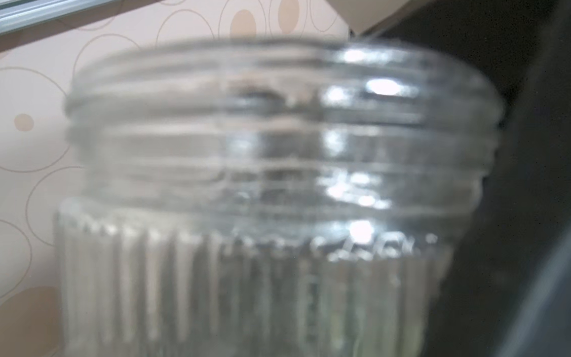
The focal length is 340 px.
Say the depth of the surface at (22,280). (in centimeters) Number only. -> 40.0
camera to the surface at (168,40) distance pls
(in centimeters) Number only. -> 47.7
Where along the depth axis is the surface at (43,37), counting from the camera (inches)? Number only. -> 14.3
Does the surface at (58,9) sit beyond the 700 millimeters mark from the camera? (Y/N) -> N
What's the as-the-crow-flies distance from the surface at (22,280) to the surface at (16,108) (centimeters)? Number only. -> 19.7
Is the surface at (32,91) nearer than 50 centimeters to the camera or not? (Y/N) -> Y
